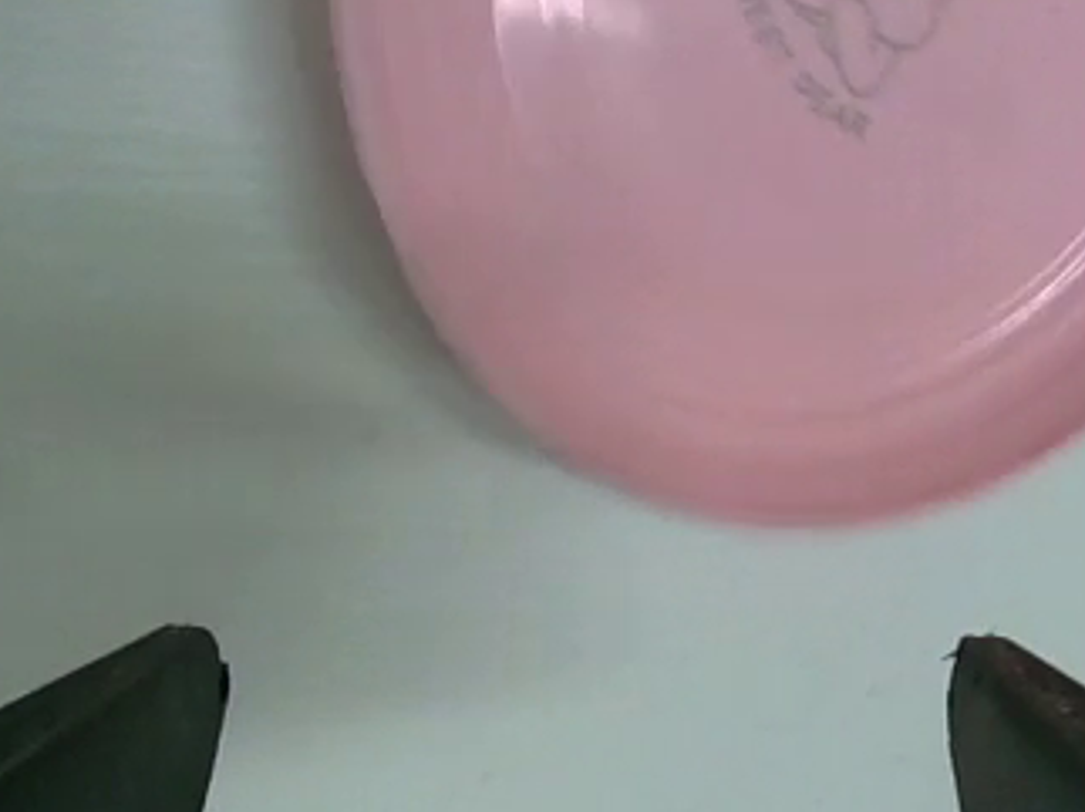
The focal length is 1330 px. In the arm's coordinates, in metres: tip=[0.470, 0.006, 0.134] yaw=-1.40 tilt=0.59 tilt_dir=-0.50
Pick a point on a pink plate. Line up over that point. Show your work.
Pink plate: at (840, 65)
Where the gripper would land: (381, 386)
Offset right in the image ≈ 0.087 m
Offset up in the image ≈ 0.051 m
Image right, in the arm's axes = (cos(yaw), sin(yaw)) = (cos(-1.40), sin(-1.40)) = (0.170, -0.985)
Image up, in the arm's axes = (-sin(yaw), cos(yaw)) = (0.985, 0.170)
Move = offset right * image right + offset up * image up = 0.087 * (0.170, -0.985) + 0.051 * (0.985, 0.170) = (0.065, -0.077) m
New position = tip + move = (0.470, 0.006) + (0.065, -0.077) = (0.535, -0.071) m
Length of the move = sqrt(0.065^2 + (-0.077)^2) = 0.101 m
Already lined up (within 0.02 m)? 0.101 >= 0.02, so no
